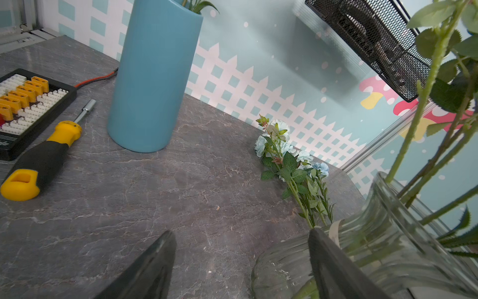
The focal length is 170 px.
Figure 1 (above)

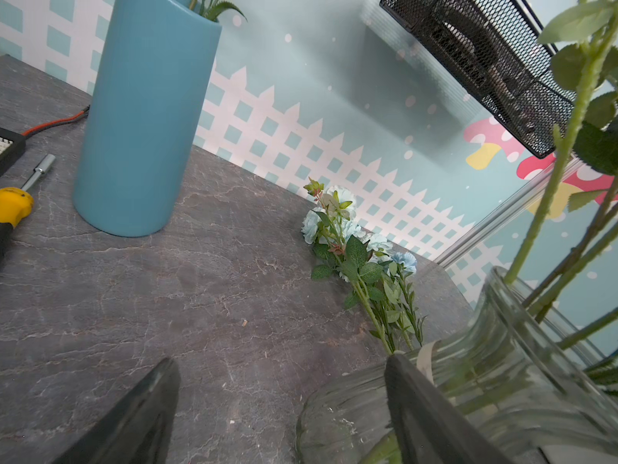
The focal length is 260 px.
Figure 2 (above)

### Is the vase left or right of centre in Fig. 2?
left

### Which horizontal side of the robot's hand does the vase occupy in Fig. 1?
left

